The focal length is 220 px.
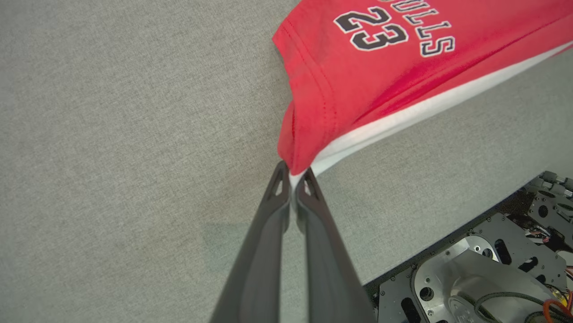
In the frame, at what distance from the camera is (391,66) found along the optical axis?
11.6cm

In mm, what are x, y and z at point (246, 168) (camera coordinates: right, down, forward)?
(-33, 12, 183)

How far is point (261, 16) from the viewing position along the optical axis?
18.4 centimetres

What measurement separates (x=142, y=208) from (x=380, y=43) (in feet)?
0.694

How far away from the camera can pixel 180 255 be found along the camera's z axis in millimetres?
182

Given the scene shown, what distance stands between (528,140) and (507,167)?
3.6cm

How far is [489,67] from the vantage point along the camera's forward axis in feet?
0.412

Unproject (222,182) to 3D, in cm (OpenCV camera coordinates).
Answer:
(-5.3, 2.4, 18.2)

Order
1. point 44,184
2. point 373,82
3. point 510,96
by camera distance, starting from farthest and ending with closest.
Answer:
point 510,96 → point 44,184 → point 373,82

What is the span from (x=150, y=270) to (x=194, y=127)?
0.128m

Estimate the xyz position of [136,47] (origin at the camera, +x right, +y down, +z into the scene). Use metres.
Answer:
(-0.126, -0.090, 0.180)

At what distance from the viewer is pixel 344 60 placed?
0.120 m

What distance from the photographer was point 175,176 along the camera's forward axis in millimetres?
180

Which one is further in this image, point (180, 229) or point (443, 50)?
point (180, 229)

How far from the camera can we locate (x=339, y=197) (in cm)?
19.1

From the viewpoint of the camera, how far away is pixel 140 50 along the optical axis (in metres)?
0.180

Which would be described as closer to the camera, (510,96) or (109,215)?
(109,215)

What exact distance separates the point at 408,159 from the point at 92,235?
0.281 m

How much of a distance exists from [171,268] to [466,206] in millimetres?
279

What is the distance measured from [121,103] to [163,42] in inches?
2.46

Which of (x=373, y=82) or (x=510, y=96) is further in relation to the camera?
(x=510, y=96)

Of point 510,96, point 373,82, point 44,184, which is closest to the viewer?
point 373,82

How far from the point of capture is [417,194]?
198 mm
